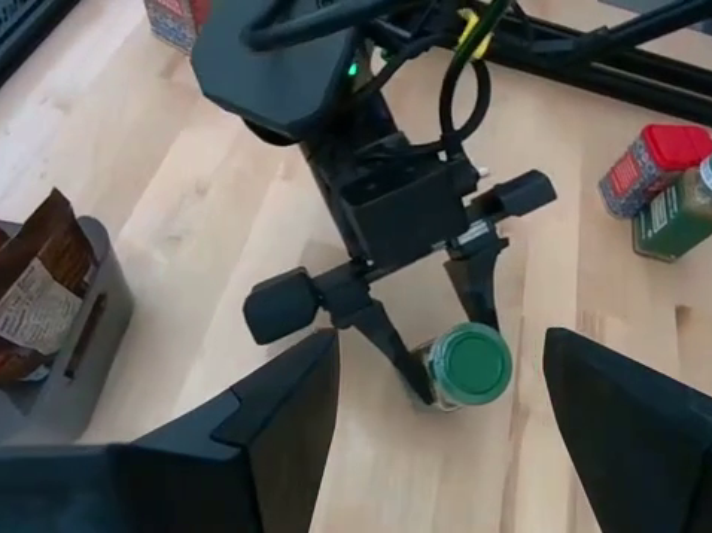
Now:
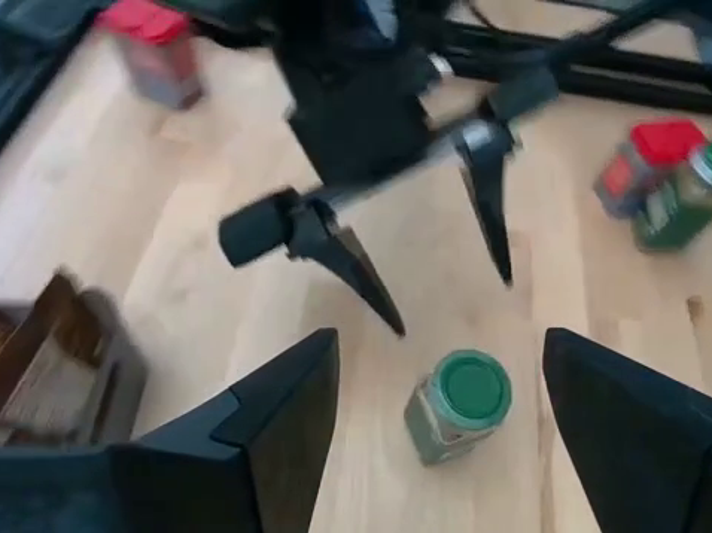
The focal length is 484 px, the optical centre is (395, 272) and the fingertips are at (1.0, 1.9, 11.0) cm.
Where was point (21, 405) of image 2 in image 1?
[3, 319]
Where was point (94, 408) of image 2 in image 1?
[76, 335]
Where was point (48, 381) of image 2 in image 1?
[32, 301]
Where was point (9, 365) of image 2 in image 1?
out of view
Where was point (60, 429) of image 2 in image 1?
[40, 347]
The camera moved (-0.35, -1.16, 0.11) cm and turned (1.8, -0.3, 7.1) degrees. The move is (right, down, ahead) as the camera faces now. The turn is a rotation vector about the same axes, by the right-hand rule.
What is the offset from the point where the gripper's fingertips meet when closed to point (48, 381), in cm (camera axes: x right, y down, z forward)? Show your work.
In image 1: (32, 301)
Lens distortion: small, but the shift is too small to rely on once the turn is undone
Depth ≈ 25.1 cm
Right of the camera ≈ -18.3 cm
Down from the camera ≈ 5.8 cm
Offset = (right, down, depth) − fingertips = (-18.3, 5.8, 25.1) − (1.0, 1.9, 11.0) = (-19.3, 3.9, 14.1) cm
Between the fingers? no
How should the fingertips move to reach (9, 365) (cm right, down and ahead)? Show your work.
In image 1: out of view, so can't triangulate
Depth ≈ 22.6 cm
Right of the camera ≈ -18.3 cm
Down from the camera ≈ 4.4 cm
Offset = (right, down, depth) − fingertips = (-18.3, 4.4, 22.6) − (1.0, 1.9, 11.0) = (-19.3, 2.5, 11.6) cm
Between the fingers? no
